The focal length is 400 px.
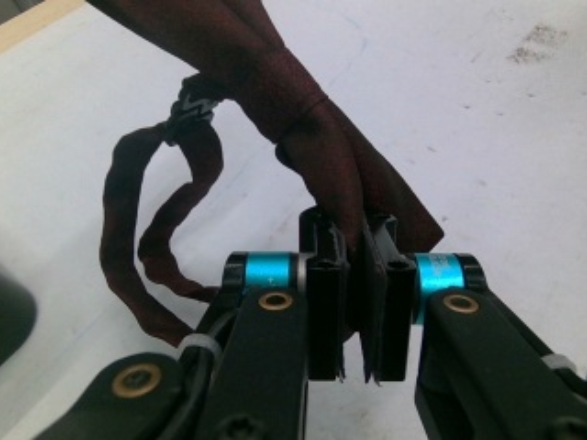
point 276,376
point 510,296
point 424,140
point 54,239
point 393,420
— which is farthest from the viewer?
point 424,140

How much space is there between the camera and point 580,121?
22.6cm

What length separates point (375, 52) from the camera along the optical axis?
0.26m

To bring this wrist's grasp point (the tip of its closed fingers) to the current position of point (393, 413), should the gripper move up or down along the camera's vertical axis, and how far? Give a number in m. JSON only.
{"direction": "down", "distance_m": 0.068}

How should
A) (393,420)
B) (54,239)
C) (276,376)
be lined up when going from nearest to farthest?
(276,376) < (393,420) < (54,239)

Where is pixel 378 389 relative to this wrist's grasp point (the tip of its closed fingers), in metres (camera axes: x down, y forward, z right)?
(0.060, 0.044, 0.021)

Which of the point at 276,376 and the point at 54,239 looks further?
the point at 54,239

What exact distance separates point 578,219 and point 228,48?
19.4cm

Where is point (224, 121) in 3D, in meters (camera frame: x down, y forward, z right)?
(-0.058, 0.236, -0.040)

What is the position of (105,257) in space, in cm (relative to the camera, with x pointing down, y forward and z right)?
(1.4, 15.5, -7.2)

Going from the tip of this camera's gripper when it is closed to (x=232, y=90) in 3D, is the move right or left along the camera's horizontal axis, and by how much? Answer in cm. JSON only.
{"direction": "left", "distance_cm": 2.6}

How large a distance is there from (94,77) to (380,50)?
0.618ft

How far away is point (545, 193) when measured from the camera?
20.1 cm

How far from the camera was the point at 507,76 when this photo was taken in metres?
0.25

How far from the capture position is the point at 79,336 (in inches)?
6.86

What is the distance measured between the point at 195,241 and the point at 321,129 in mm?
128

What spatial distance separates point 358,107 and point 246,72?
167 millimetres

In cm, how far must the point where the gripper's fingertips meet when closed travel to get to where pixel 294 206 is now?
9.2

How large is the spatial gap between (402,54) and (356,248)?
218 millimetres

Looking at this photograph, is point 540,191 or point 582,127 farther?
point 582,127

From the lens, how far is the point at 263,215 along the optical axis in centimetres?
20.2

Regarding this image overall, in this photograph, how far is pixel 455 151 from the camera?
21.8 centimetres

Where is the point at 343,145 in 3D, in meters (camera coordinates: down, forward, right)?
(-0.016, 0.085, 0.011)

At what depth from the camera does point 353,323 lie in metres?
0.09

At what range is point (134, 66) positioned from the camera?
264 millimetres

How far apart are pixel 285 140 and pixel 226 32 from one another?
2.4cm

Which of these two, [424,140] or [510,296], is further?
[424,140]
